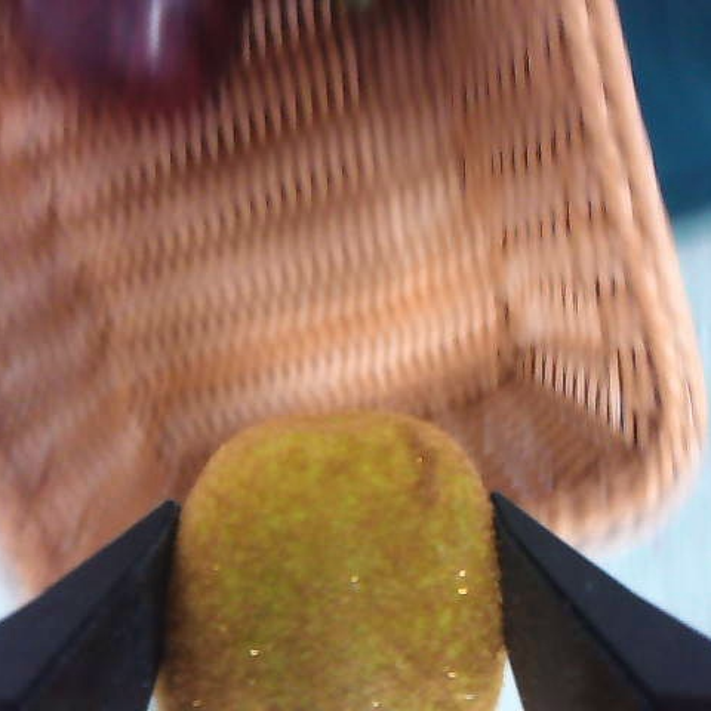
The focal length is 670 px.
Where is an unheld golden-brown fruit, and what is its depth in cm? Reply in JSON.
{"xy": [335, 584], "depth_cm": 9.3}
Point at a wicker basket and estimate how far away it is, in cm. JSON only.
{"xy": [405, 218], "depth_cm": 22.6}
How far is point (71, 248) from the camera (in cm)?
22.6
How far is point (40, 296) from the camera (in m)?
0.21
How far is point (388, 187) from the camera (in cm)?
22.5
